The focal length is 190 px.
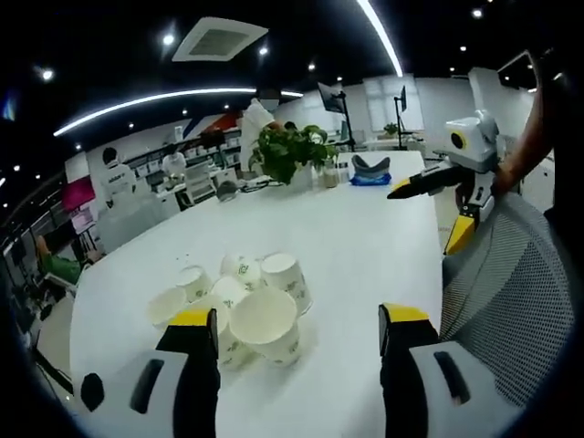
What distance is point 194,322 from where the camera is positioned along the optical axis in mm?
75

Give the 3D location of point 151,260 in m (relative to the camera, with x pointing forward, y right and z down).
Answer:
(0.512, -0.500, 0.144)

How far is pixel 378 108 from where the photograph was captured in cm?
448.8

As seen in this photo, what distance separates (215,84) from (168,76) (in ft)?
4.52

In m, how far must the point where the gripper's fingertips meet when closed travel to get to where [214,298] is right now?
0.14

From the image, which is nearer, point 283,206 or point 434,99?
point 283,206

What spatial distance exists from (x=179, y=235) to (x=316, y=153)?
25.88 inches

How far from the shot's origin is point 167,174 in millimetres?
3208

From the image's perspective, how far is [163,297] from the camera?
0.690ft

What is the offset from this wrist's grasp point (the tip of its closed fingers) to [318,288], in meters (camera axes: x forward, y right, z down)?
(0.185, 0.040, 0.068)

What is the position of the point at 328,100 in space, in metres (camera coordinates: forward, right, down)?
(1.863, 0.351, -1.323)

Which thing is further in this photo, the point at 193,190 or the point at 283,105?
the point at 283,105

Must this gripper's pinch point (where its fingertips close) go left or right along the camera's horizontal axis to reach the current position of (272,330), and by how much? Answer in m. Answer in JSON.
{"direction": "left", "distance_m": 0.021}

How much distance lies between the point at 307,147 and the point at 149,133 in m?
5.11

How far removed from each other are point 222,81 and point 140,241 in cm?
430.7

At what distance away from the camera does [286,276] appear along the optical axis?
24.1 cm

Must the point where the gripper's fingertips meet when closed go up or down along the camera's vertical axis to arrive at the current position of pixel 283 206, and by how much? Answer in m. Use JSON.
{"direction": "up", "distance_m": 0.095}

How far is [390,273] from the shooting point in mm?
300

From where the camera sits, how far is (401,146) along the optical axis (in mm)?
2569

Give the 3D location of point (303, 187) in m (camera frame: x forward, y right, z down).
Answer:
(0.872, 0.030, -0.141)

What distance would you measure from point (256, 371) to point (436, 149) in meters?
5.73

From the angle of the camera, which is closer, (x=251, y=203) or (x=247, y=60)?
(x=251, y=203)

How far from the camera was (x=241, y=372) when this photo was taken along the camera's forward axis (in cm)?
18.0

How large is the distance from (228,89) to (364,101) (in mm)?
3737

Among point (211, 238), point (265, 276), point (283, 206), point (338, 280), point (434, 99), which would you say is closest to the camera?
point (265, 276)

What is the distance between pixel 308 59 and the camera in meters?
3.36

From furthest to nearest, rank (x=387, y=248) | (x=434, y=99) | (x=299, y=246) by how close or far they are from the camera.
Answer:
1. (x=434, y=99)
2. (x=299, y=246)
3. (x=387, y=248)
